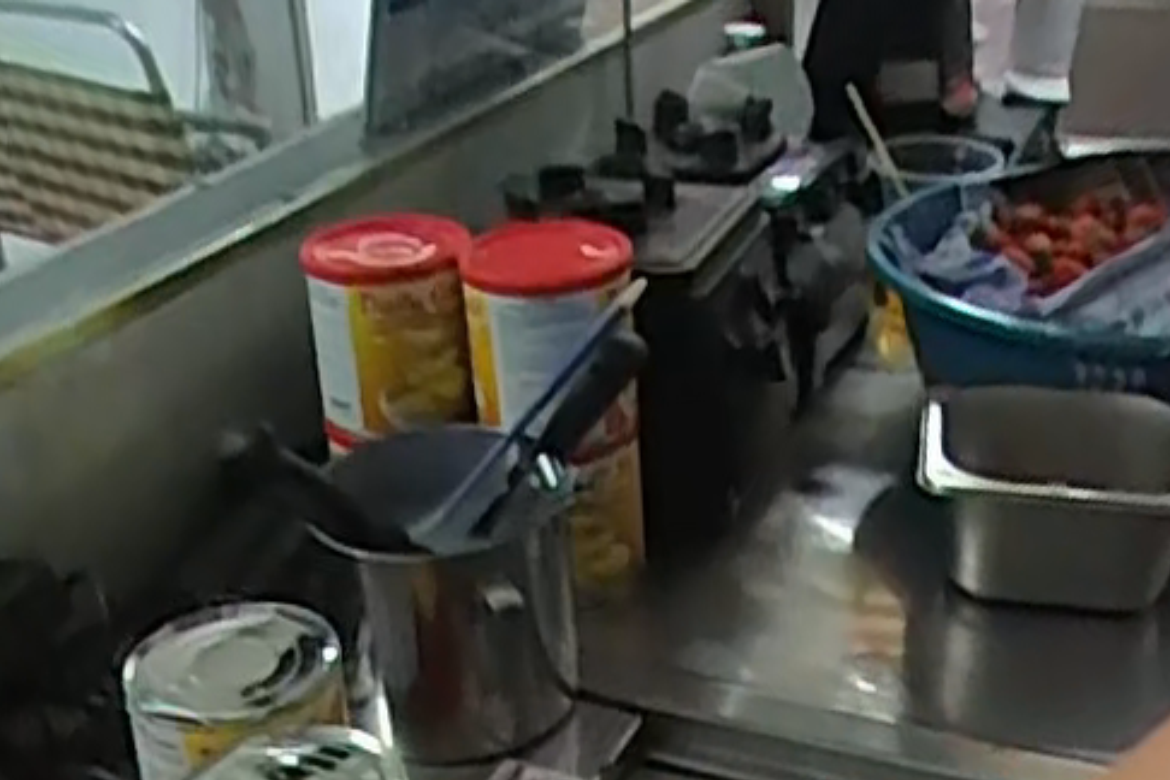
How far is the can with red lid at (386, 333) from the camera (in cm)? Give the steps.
Edges: (384, 214), (384, 433)
Actual size ~ 13.5 cm
Size in pixels = 433 - 214 = 219 px
Focal length ~ 1550 px
Distance from the camera = focal length * actual size / size in pixels = 1550 * 13.5 / 219 = 95.5 cm
